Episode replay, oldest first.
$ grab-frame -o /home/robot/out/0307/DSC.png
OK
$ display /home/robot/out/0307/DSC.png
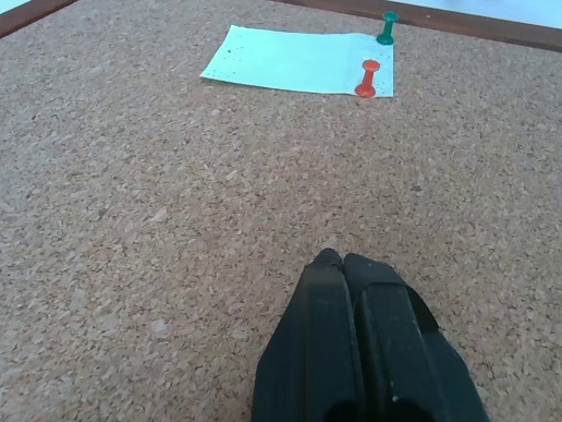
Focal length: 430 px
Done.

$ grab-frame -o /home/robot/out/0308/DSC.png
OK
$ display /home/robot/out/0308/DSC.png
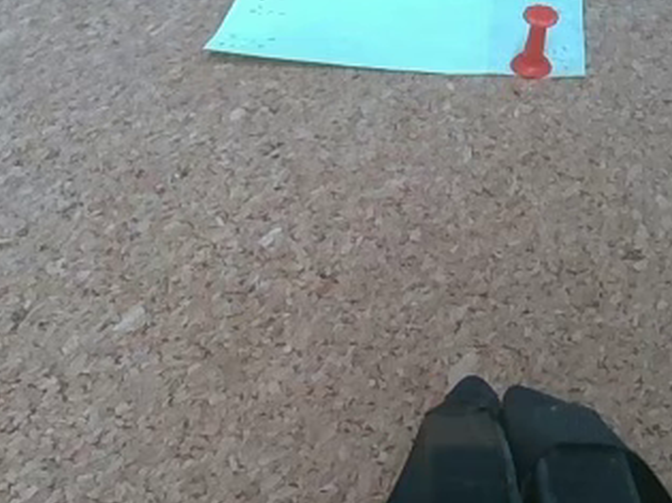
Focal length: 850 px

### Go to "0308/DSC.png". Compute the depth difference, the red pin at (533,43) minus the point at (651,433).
7.0cm.

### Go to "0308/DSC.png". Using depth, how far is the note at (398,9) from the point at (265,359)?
10.0cm.

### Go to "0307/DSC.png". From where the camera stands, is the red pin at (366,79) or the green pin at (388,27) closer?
The red pin.

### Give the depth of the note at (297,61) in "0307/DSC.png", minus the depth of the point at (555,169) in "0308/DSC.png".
4.2cm.

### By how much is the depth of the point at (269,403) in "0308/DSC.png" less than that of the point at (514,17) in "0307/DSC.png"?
10.7cm.

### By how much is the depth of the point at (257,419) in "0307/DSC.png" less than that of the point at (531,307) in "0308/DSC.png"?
5.9cm.

